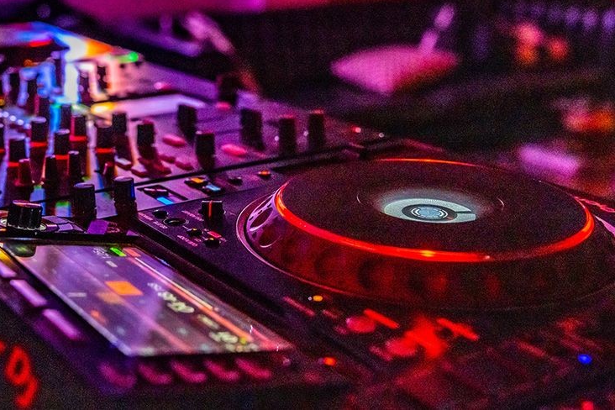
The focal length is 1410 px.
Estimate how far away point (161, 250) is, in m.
0.774
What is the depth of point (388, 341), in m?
0.664
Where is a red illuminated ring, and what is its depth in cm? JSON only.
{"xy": [427, 253], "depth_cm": 69.9}
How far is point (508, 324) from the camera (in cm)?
67.5
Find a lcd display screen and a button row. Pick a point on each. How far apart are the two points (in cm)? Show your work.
Lcd display screen: at (142, 302), depth ≈ 68.4 cm
Button row: at (186, 372), depth ≈ 61.9 cm
Offset in the image plane ≈ 3.3 cm
Depth offset = 68.4 - 61.9 = 6.5 cm
Total distance = √(offset in the image plane² + depth offset²) = √(3.3² + 6.5²) = 7.3 cm
